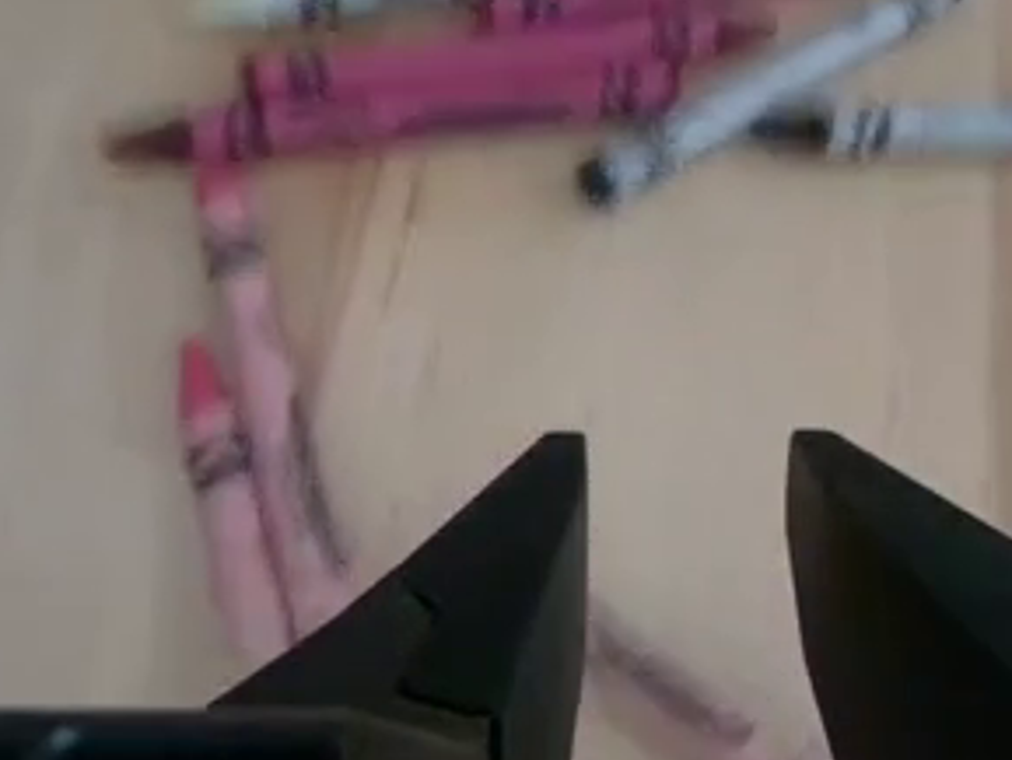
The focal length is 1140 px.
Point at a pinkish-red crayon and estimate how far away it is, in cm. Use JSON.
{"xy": [681, 29], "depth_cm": 19.7}
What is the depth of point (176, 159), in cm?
17.7
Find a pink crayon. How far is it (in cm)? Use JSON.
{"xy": [243, 583], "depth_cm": 15.9}
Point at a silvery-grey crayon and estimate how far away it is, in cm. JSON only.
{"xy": [782, 78], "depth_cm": 19.7}
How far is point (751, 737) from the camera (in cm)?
16.7
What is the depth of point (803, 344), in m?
0.188
